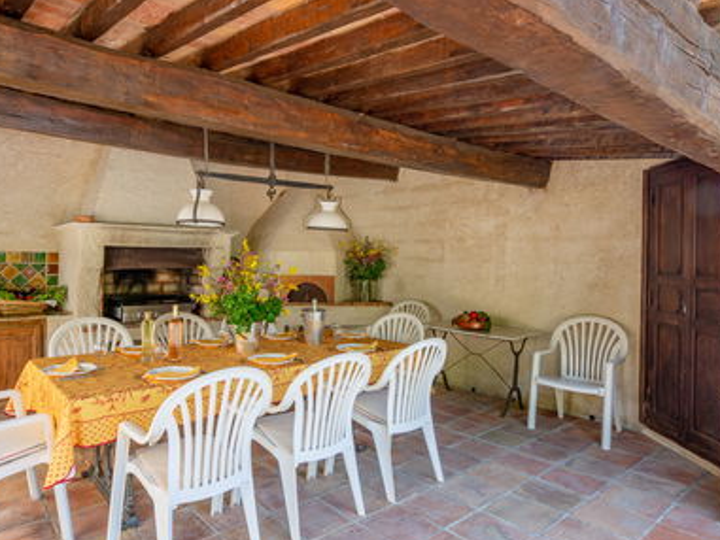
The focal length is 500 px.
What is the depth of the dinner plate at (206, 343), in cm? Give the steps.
Endpoints: (193, 344), (226, 342)
Actual span ≈ 21.3 cm
Apparent span = √((226 - 193)² + (344 - 342)²) = 33 px
Depth = focal length · actual span / apparent span = 500 · 21.3 / 33 = 322.7 cm
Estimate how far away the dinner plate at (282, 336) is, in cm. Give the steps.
Endpoints: (263, 337), (296, 337)
Actual span ≈ 23.4 cm
Apparent span = 296 - 263 = 33 px
Depth = focal length · actual span / apparent span = 500 · 23.4 / 33 = 354.5 cm
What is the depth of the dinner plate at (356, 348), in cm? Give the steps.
Endpoints: (335, 347), (376, 347)
Actual span ≈ 25.3 cm
Apparent span = 376 - 335 = 41 px
Depth = focal length · actual span / apparent span = 500 · 25.3 / 41 = 308.5 cm
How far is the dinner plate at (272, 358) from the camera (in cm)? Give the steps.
Endpoints: (248, 359), (295, 359)
Actual span ≈ 26.8 cm
Apparent span = 295 - 248 = 47 px
Depth = focal length · actual span / apparent span = 500 · 26.8 / 47 = 285.1 cm
